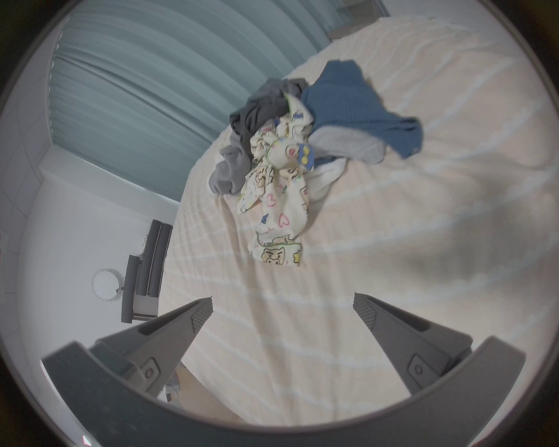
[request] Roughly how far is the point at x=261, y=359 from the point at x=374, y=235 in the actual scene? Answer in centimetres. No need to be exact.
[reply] Approx. 28 cm
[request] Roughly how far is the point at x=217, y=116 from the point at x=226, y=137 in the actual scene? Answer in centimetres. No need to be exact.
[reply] Approx. 59 cm
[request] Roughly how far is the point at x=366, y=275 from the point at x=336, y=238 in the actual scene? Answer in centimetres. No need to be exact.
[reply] Approx. 7 cm
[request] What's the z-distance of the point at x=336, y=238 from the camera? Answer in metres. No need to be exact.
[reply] Approx. 0.21 m
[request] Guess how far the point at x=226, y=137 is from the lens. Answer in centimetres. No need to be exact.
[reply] Approx. 84 cm
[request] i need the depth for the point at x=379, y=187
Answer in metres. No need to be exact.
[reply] Approx. 0.19 m
